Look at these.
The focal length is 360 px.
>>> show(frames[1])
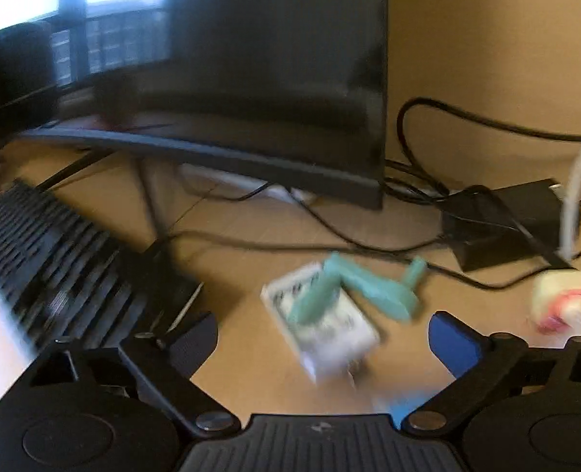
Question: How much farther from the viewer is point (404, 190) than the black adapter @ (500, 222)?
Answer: 8.8 cm

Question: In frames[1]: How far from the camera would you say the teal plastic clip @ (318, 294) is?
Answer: 23.2 cm

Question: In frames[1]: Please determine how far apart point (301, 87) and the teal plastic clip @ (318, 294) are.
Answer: 13.0 cm

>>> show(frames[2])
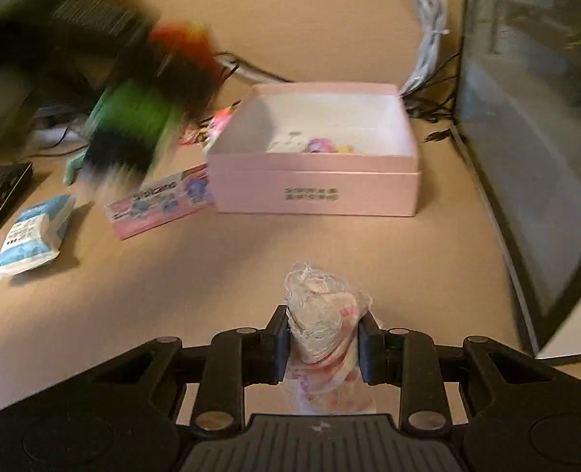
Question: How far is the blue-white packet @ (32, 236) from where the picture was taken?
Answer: 30.9 cm

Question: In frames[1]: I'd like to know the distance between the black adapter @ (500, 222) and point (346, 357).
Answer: 13.9 cm

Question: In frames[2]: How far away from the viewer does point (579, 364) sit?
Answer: 20.4 cm

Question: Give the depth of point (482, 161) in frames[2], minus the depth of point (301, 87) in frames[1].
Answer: 19.0 cm

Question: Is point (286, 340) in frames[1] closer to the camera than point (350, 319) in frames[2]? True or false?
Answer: false

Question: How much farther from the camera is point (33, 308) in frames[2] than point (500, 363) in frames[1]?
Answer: 22.3 cm

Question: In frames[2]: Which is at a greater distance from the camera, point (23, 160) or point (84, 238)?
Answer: point (23, 160)

